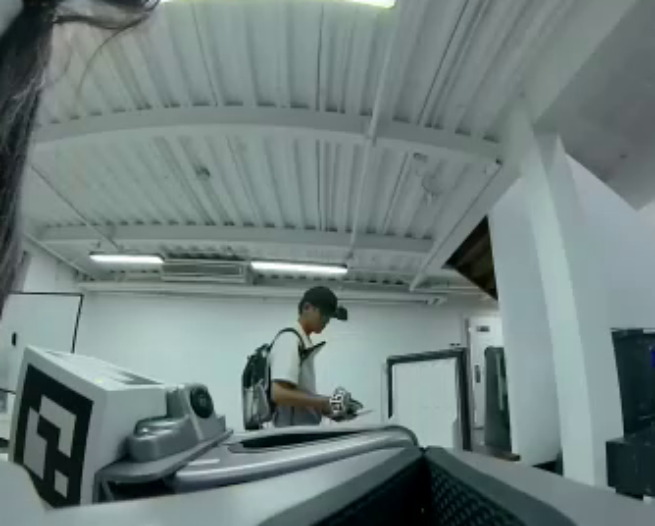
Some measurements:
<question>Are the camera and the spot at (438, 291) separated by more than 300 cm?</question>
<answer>yep</answer>
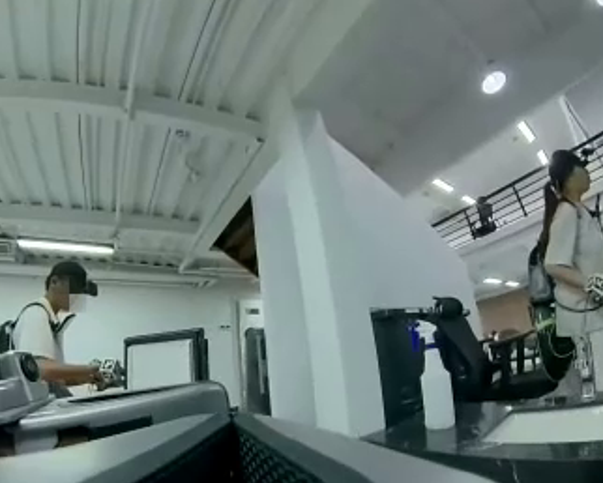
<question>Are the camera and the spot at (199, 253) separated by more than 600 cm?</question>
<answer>nope</answer>
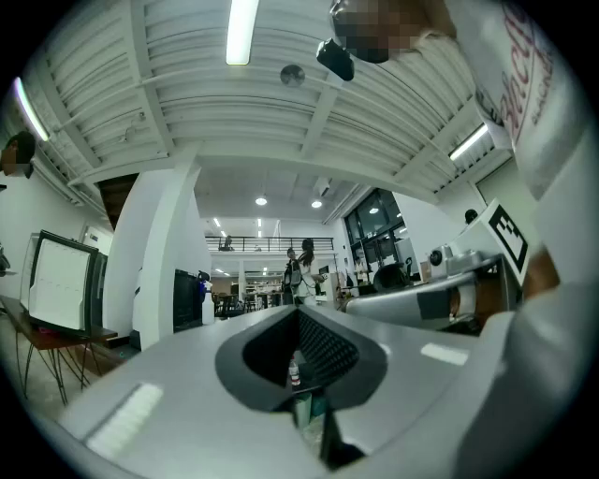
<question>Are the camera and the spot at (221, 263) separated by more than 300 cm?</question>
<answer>yep</answer>
